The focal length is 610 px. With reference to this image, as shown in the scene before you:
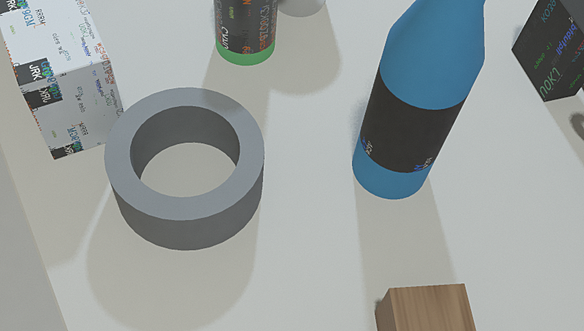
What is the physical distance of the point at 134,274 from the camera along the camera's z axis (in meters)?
0.43

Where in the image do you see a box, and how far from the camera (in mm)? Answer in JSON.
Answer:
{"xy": [61, 72], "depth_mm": 402}

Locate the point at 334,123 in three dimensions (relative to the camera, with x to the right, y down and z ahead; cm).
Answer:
(3.5, -3.5, 50.8)

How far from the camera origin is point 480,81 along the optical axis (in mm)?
544

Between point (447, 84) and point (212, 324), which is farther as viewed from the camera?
point (212, 324)

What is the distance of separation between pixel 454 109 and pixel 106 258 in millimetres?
257

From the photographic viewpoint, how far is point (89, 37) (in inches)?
16.52

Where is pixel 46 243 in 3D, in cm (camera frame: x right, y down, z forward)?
(-17.4, 5.5, 43.4)

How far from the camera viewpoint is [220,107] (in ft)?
1.47

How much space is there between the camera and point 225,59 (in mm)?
535

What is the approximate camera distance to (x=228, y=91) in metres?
0.52

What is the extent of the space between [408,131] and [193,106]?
0.16 m

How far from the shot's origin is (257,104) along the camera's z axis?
0.51 metres

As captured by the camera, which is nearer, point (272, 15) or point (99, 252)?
point (99, 252)

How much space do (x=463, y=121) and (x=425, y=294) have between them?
0.624 ft

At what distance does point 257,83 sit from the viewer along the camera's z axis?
20.63 inches

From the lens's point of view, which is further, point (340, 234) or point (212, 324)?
point (340, 234)

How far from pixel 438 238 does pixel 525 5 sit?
0.28 metres
